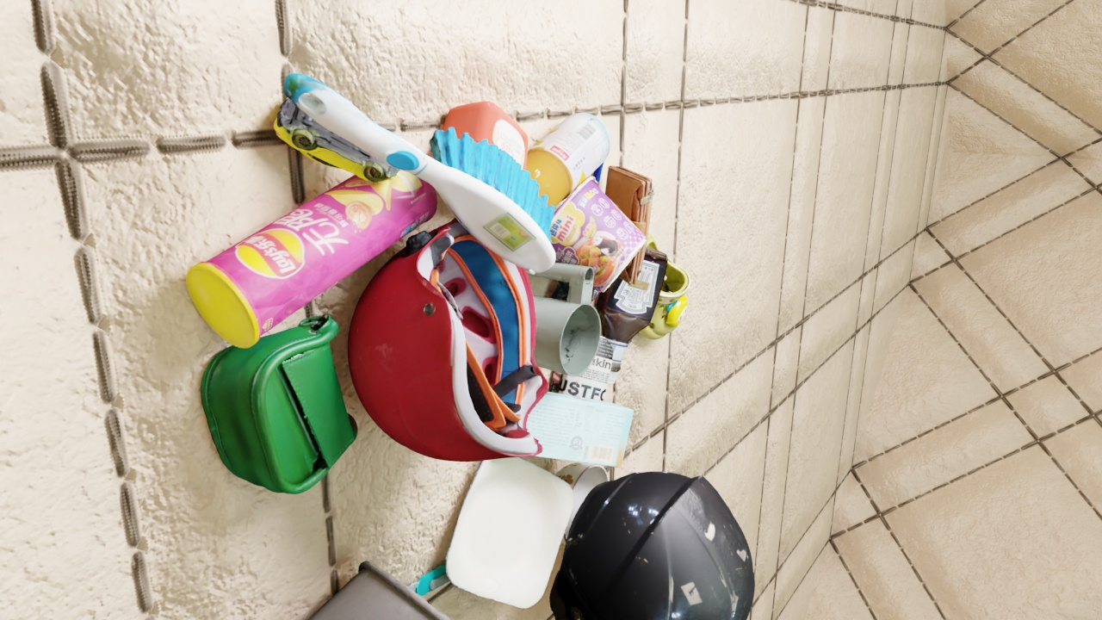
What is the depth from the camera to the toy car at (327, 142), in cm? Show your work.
Edges: (279, 106), (389, 178)
True size parallel to the image plane ≈ 10.6 cm
Size in pixels = √((389 − 279)² + (178 − 106)²) = 131 px
Focal length ≈ 790 px
Depth = focal length × true size / size in pixels = 790 × 10.6 / 131 = 63.9 cm
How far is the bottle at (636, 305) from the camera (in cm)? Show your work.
Edges: (654, 249), (613, 380)
True size parallel to the image plane ≈ 18.9 cm
Size in pixels = √((654 − 613)² + (380 − 249)²) = 137 px
Depth = focal length × true size / size in pixels = 790 × 18.9 / 137 = 109.0 cm
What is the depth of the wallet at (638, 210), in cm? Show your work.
Edges: (628, 169), (628, 283)
True size parallel to the image plane ≈ 14.3 cm
Size in pixels = 283 − 169 = 114 px
Depth = focal length × true size / size in pixels = 790 × 14.3 / 114 = 99.1 cm
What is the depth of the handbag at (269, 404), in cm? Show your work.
Edges: (303, 319), (302, 492)
True size parallel to the image plane ≈ 14.4 cm
Size in pixels = √((303 − 302)² + (492 − 319)²) = 173 px
Depth = focal length × true size / size in pixels = 790 × 14.4 / 173 = 65.8 cm
